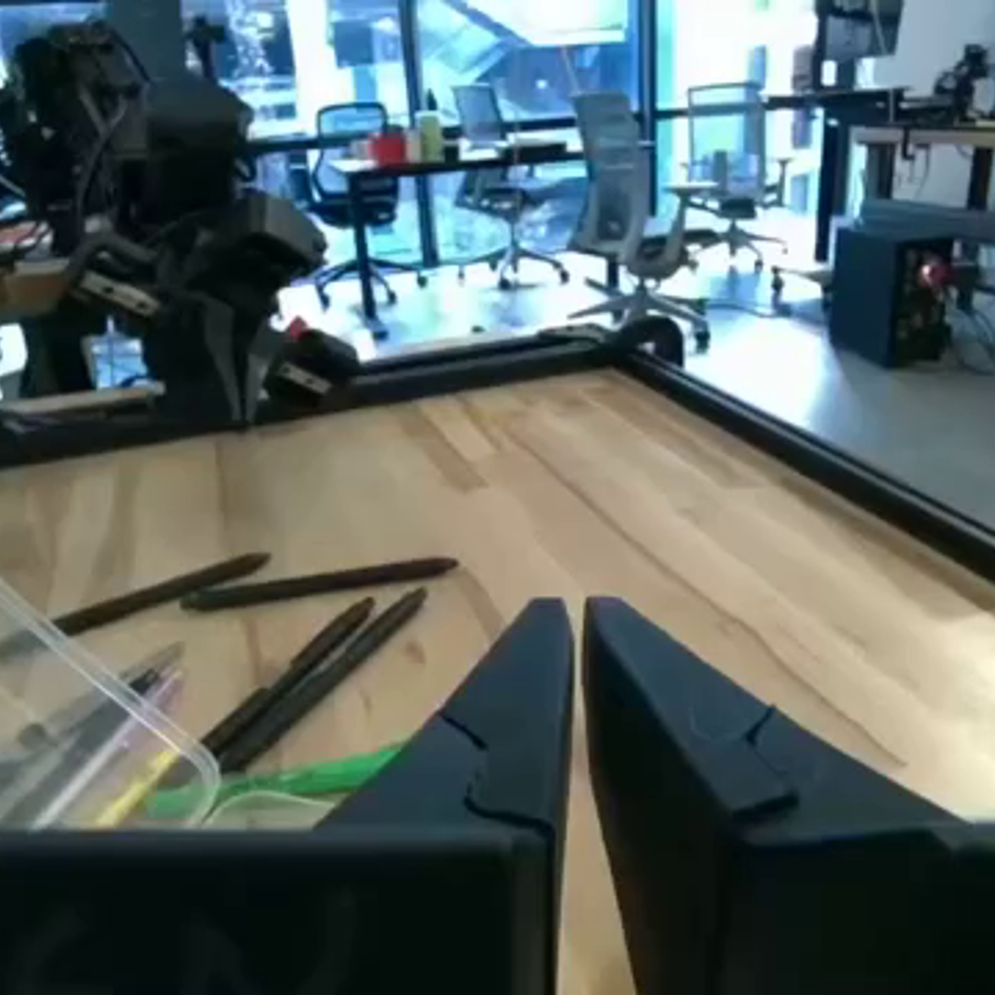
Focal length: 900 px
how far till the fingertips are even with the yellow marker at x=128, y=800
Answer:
Around 177 mm forward.
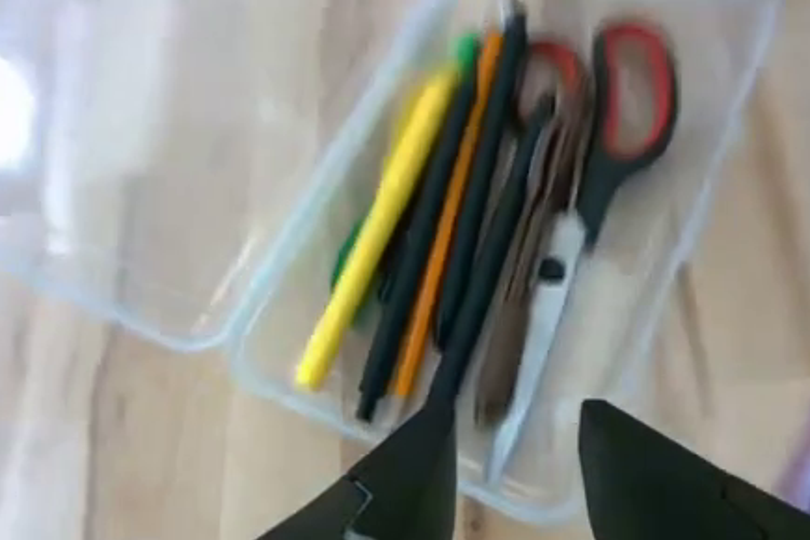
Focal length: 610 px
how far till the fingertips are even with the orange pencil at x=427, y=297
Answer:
Around 112 mm forward.
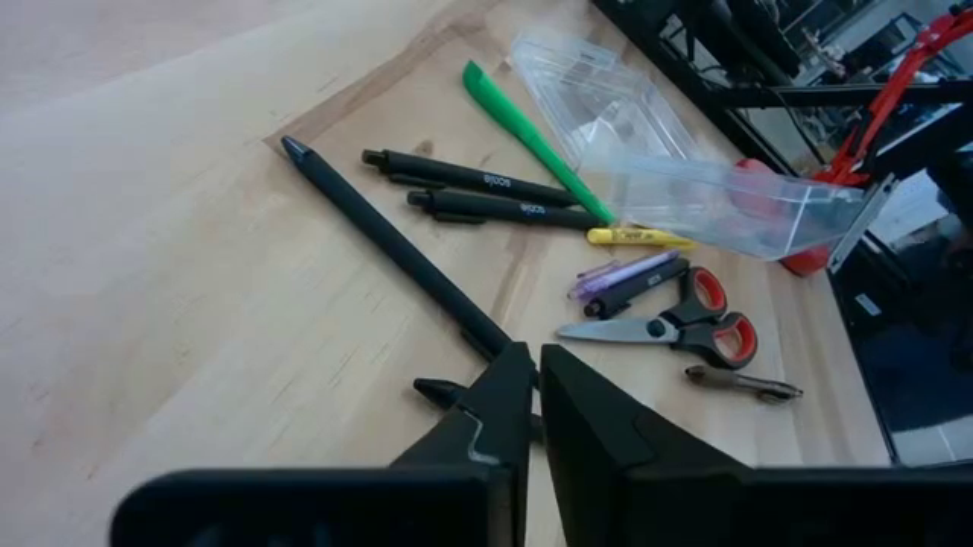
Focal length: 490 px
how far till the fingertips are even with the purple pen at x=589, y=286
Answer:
Around 152 mm forward.
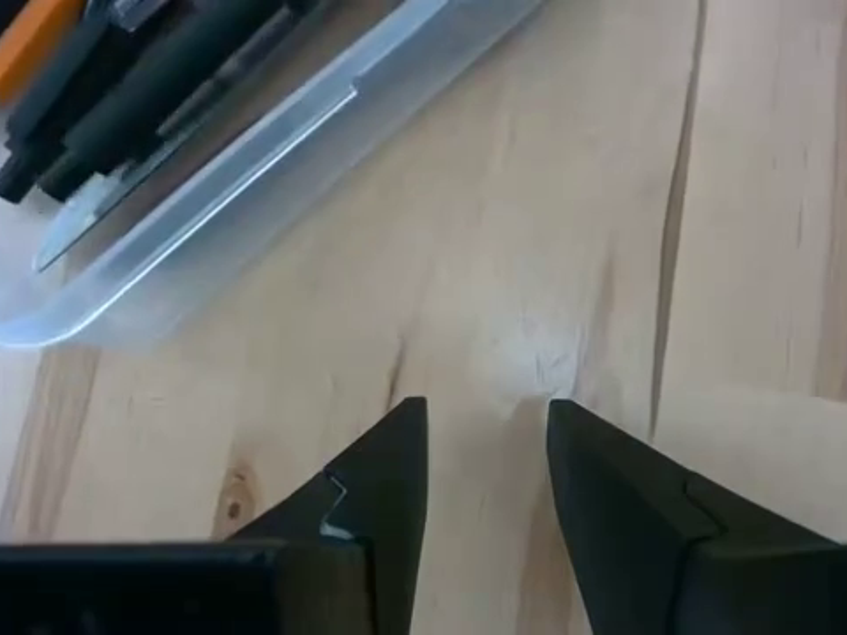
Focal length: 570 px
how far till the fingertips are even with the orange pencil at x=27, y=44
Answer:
Around 41 mm forward.
